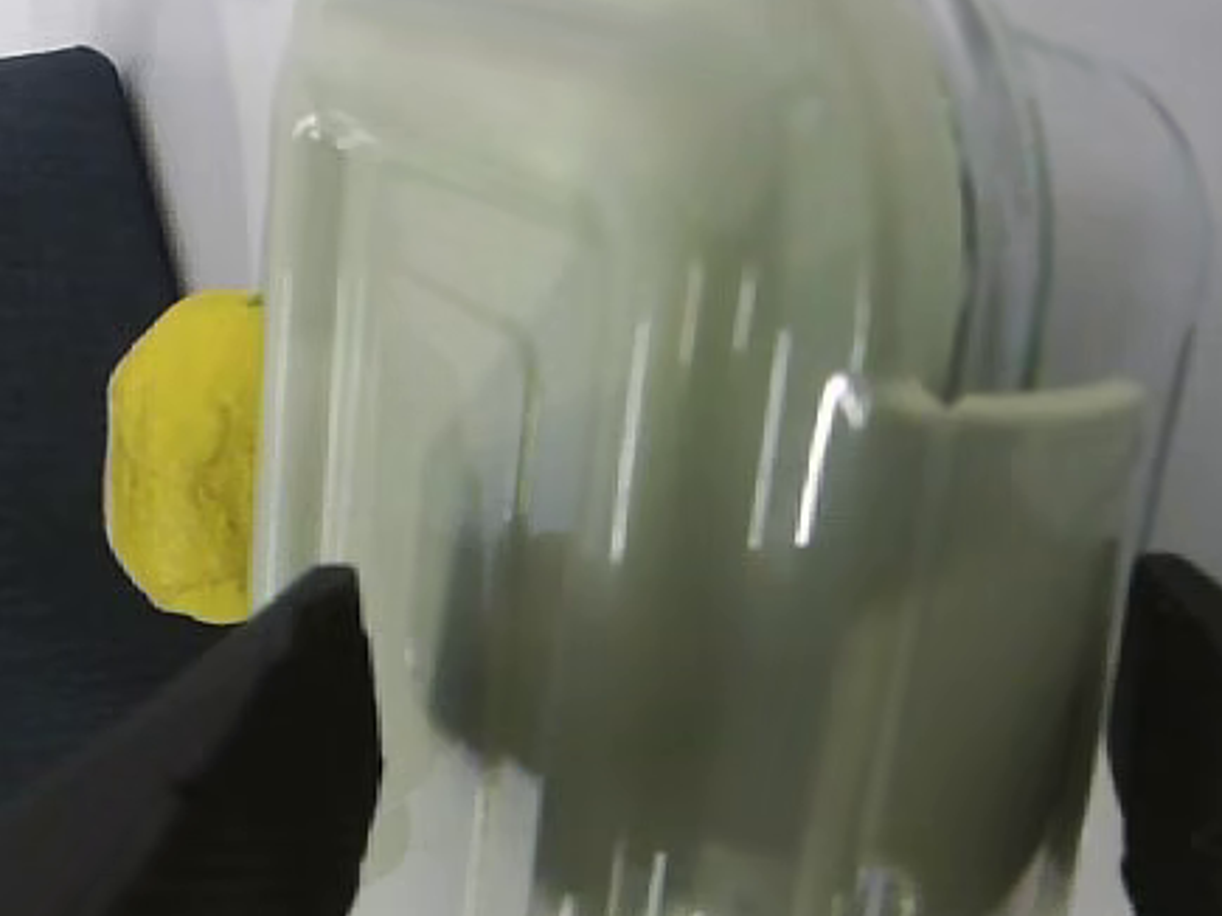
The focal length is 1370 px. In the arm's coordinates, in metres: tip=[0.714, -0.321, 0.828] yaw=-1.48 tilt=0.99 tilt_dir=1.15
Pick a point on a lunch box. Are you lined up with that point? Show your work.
Lunch box: pixel (689, 445)
Going straight down, the gripper lands at: (734, 650)
Gap right in the picture ≈ 0.016 m (measured in the arm's xy plane; from this camera angle, the point appears left of the landing spot)
Gap up in the picture ≈ 0.020 m
Picture right, in the arm's axes = (cos(yaw), sin(yaw)) = (cos(-1.48), sin(-1.48)) = (0.091, -0.996)
Picture up, in the arm's axes = (-sin(yaw), cos(yaw)) = (0.996, 0.091)
Move = gap right × picture right + gap up × picture up = 0.016 × (0.091, -0.996) + 0.020 × (0.996, 0.091) = (0.021, -0.014) m
Target = tip + move = (0.714, -0.321) + (0.021, -0.014) = (0.735, -0.335) m
Length of the move = √(0.021² + (-0.014)²) = 0.025 m
Lined up (within 0.02 m)? 0.025 ≥ 0.02, so no
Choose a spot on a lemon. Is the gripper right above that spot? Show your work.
Lemon: pixel (189, 456)
Going straight down, the gripper lands at: (734, 650)
Gap right in the picture ≈ -0.177 m
Gap up in the picture ≈ 0.007 m
Picture right, in the arm's axes = (cos(yaw), sin(yaw)) = (cos(-1.48), sin(-1.48)) = (0.091, -0.996)
Picture up, in the arm's axes = (-sin(yaw), cos(yaw)) = (0.996, 0.091)
Move = gap right × picture right + gap up × picture up = -0.177 × (0.091, -0.996) + 0.007 × (0.996, 0.091) = (-0.009, 0.177) m
Target = tip + move = (0.714, -0.321) + (-0.009, 0.177) = (0.705, -0.144) m
Length of the move = √((-0.009)² + 0.177²) = 0.177 m
Lined up (within 0.02 m)? 0.177 ≥ 0.02, so no
